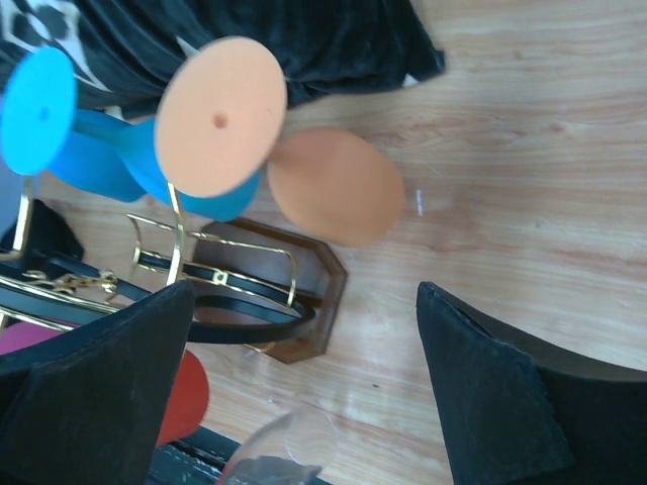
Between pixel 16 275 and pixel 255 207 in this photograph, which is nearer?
pixel 16 275

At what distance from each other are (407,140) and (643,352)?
0.270 metres

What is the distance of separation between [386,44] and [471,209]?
185 mm

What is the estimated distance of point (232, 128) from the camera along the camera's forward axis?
0.175 meters

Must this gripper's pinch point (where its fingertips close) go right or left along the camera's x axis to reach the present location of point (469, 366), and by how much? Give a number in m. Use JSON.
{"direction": "right", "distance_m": 0.043}

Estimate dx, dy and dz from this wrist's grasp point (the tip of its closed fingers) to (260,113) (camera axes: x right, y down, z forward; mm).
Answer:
(-19, -74, 19)

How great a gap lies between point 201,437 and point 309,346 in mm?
200

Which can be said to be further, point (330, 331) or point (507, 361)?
point (330, 331)

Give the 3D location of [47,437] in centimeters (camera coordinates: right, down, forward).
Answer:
(-4.9, 3.5, 7.0)

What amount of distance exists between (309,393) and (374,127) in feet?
0.975

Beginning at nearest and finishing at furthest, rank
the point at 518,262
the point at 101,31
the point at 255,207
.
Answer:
the point at 518,262
the point at 101,31
the point at 255,207

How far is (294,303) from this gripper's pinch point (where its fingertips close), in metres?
0.249

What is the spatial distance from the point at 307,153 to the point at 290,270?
0.733 feet

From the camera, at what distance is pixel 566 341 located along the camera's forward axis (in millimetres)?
322

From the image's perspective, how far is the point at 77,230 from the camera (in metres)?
0.662

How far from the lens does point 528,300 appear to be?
33.9cm

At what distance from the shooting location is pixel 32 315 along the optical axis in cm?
19.6

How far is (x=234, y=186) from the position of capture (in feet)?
0.557

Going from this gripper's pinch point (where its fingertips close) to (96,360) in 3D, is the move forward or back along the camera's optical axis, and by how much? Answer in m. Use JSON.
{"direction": "back", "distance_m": 0.065}

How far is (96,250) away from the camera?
0.630 m

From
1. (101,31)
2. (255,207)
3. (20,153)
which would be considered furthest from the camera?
(255,207)

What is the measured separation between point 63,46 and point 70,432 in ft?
1.582

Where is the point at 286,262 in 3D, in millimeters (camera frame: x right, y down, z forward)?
(-38, 25, 443)

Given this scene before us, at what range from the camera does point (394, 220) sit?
0.306 meters

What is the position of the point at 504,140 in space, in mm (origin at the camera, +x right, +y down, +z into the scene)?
(173, -93, 367)

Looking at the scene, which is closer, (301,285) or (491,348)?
(491,348)

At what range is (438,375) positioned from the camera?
12.2 cm
